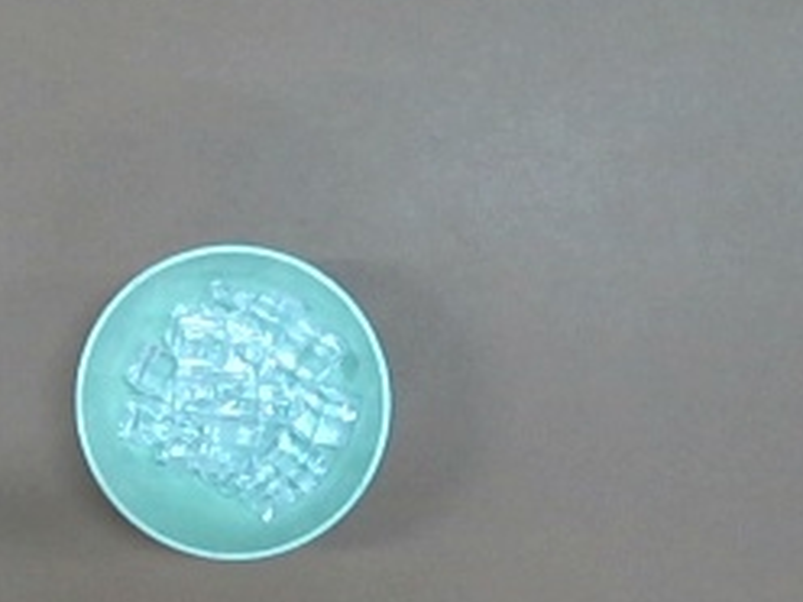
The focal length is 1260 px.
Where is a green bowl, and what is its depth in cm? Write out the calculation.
Pixel: (225, 402)
Edge pixels: (76, 404), (393, 404)
Size in the image = 393 - 76 = 317 px
Physical size ≈ 13.9 cm
Distance from the camera = focal length * physical size / size in the image = 1260 * 13.9 / 317 = 55.2 cm
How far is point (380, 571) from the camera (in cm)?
59.7
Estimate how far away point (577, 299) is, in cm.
57.5
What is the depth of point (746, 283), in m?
0.57
